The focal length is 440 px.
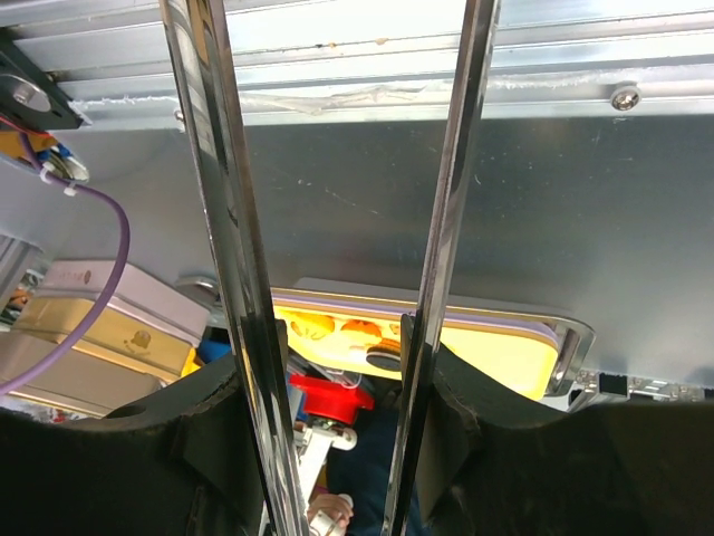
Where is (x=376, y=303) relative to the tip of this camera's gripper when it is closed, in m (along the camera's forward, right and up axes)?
(0.253, 0.021, -0.010)

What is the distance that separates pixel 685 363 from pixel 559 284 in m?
0.203

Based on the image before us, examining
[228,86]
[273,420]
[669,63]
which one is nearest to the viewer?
[228,86]

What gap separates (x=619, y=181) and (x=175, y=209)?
0.348 m

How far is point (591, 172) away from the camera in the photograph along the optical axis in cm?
23.9

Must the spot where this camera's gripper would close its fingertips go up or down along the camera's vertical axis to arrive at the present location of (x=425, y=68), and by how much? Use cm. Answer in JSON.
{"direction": "up", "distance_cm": 11.5}

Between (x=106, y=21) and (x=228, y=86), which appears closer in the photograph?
(x=228, y=86)

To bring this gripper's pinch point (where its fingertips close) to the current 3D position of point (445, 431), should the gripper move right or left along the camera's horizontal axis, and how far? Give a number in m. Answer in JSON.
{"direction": "right", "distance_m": 0.021}

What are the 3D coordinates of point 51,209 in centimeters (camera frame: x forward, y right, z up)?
(46.7, -32.9, 6.6)

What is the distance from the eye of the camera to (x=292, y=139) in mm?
273

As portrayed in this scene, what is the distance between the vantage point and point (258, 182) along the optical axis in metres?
0.326

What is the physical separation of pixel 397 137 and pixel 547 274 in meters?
0.178

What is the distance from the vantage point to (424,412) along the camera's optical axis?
98mm

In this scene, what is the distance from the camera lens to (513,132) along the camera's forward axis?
227 mm

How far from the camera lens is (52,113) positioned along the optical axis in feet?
0.968

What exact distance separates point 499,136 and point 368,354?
0.299 meters

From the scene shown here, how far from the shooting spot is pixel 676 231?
0.872 ft

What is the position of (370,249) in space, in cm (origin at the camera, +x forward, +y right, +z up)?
(38.1, 1.0, 1.9)

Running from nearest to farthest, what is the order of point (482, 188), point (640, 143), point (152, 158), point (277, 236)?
point (640, 143) < point (482, 188) < point (152, 158) < point (277, 236)

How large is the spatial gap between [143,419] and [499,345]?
1.168 feet

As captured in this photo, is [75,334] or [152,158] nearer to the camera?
[75,334]

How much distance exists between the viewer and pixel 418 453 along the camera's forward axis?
109 mm

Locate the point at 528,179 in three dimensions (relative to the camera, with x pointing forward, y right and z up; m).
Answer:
(0.256, 0.098, 0.054)

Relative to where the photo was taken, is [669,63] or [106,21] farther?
[106,21]

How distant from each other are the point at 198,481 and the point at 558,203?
258mm

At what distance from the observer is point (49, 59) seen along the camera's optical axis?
259 millimetres

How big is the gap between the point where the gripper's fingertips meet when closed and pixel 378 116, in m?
0.139
